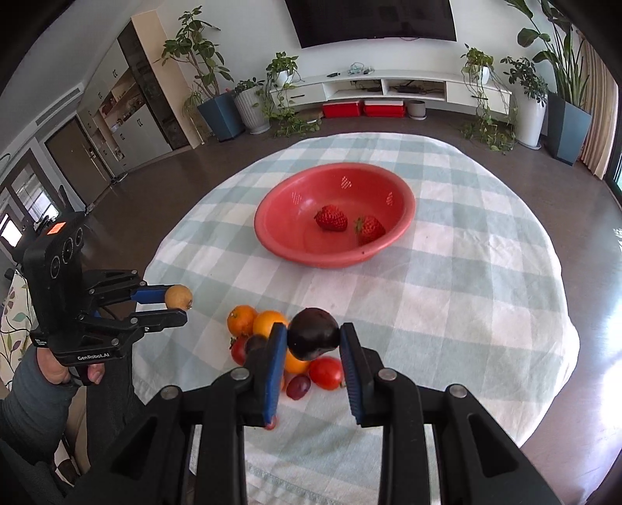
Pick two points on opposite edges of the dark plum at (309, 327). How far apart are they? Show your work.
True size ~ 2.5 cm
Edge pixels: (301, 311), (322, 354)
Apparent size = sqrt((322 - 301)**2 + (354 - 311)**2) = 48 px
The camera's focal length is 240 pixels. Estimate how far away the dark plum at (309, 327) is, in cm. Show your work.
Distance = focal length * true size / apparent size = 240 * 2.5 / 48 = 12.5 cm
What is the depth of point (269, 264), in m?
0.319
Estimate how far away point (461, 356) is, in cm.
18.7
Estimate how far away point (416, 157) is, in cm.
39.8
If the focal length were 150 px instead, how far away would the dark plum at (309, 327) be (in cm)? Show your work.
Distance = focal length * true size / apparent size = 150 * 2.5 / 48 = 7.8 cm
